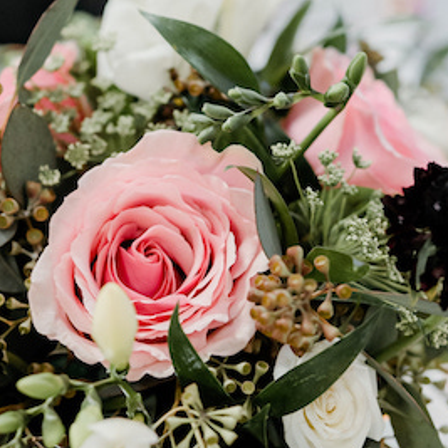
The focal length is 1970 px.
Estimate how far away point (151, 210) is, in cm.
57.9
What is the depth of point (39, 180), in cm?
61.9
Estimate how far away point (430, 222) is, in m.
0.57
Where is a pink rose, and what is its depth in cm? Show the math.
Pixel: (155, 250)
Endpoints: (56, 341), (255, 160)
Size in the image = sqrt((255 - 56)^2 + (341 - 160)^2) = 269 px
Real size ≈ 7.9 cm
Depth = focal length * real size / size in the image = 1970 * 7.9 / 269 = 57.9 cm
